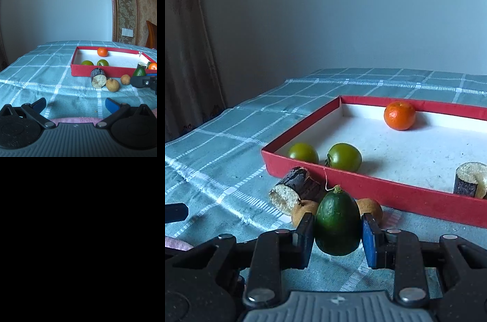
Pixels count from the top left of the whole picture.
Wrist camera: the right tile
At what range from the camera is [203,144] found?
426mm

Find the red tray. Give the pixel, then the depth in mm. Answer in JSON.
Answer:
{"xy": [412, 201], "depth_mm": 199}

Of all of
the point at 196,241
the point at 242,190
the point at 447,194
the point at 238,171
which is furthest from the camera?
the point at 238,171

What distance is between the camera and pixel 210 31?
100.1 centimetres

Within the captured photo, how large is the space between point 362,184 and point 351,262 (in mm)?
68

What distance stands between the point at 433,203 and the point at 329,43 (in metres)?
0.866

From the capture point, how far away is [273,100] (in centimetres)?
58.0

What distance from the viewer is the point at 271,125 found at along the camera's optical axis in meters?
0.441

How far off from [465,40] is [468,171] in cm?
76.8

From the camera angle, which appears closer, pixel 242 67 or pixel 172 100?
pixel 172 100

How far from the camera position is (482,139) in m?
0.288

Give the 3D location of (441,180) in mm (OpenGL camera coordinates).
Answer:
(116, -19, -242)

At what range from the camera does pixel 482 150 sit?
0.270 meters

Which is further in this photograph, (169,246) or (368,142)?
(368,142)

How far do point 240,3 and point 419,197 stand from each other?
3.587 ft

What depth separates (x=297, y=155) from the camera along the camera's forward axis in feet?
0.888

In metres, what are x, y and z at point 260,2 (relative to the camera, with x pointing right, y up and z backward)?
(-0.274, 0.646, -0.891)

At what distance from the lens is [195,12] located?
3.013ft
